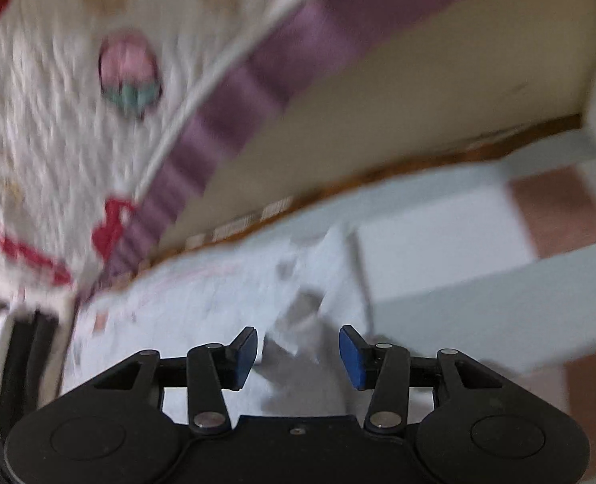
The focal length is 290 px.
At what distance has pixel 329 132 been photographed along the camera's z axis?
0.222 metres

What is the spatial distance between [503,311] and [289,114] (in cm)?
19.6

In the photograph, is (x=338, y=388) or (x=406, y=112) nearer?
(x=338, y=388)

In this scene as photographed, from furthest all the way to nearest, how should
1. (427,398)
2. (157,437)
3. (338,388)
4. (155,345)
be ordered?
(155,345)
(338,388)
(427,398)
(157,437)

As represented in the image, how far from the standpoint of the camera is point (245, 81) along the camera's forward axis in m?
0.177

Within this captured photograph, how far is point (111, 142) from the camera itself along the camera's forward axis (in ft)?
0.745

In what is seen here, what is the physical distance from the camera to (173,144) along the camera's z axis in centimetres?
22.8

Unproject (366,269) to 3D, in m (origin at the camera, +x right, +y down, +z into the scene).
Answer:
(0.049, 0.019, 0.206)

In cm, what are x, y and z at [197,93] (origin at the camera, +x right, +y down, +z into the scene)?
(-7.2, -10.9, 18.9)

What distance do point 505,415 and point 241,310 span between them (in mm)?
218

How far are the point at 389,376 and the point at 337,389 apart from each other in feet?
0.292

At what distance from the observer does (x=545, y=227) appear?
14.6cm

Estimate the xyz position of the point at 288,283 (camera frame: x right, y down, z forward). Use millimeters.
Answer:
(-8, 33, 230)

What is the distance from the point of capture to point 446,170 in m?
0.214

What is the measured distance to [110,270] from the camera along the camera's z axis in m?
0.420

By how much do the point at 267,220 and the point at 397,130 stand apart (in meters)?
0.151

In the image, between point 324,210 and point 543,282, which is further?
point 324,210

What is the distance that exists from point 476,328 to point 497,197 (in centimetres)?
9.8

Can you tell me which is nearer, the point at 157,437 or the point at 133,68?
the point at 157,437

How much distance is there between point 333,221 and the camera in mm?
248

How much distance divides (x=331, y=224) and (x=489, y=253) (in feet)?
0.421

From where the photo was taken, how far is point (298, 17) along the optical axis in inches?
5.35

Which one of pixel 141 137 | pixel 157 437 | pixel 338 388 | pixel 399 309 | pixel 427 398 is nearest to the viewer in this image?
pixel 157 437
